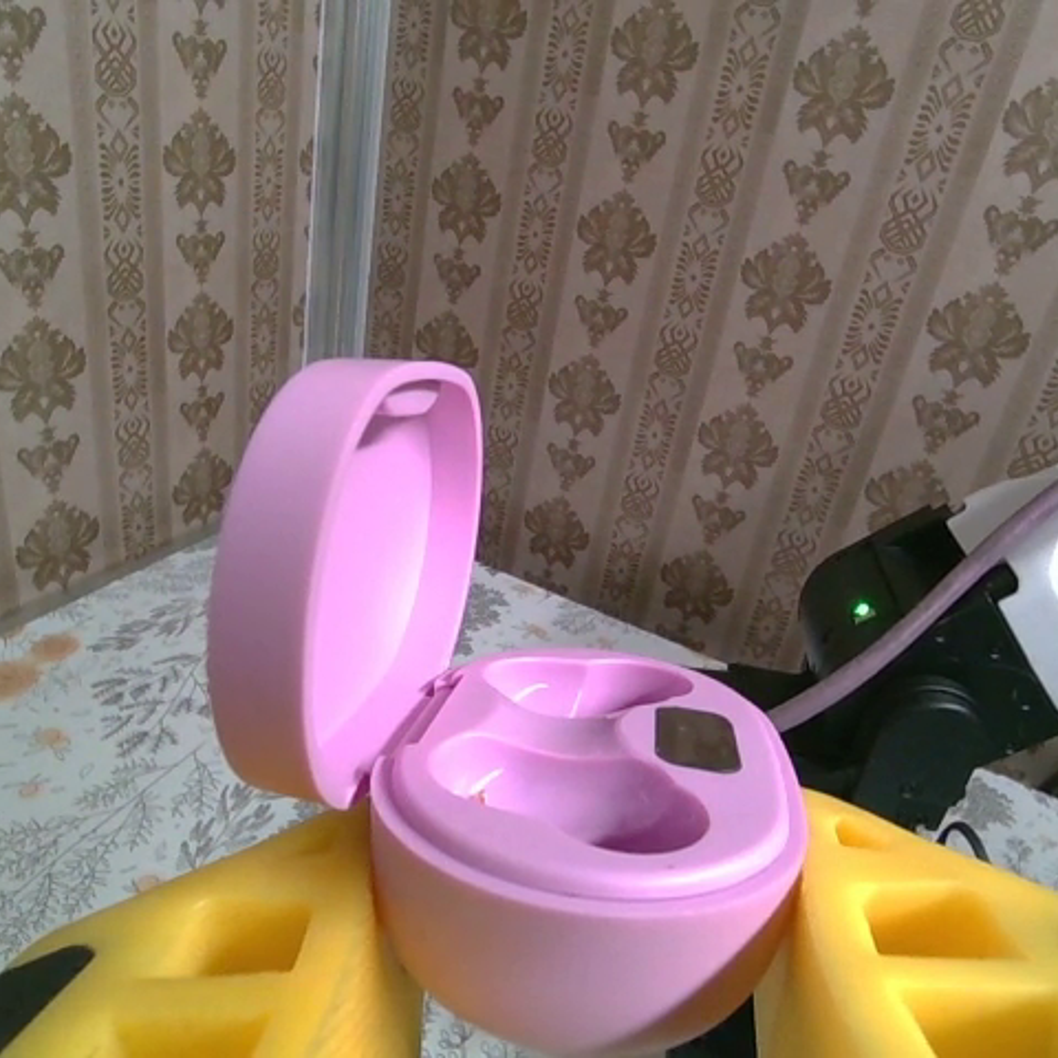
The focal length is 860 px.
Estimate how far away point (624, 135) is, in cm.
65.9
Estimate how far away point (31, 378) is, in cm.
57.7
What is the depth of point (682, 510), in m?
0.75
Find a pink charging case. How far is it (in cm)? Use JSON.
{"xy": [587, 810], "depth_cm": 8.0}
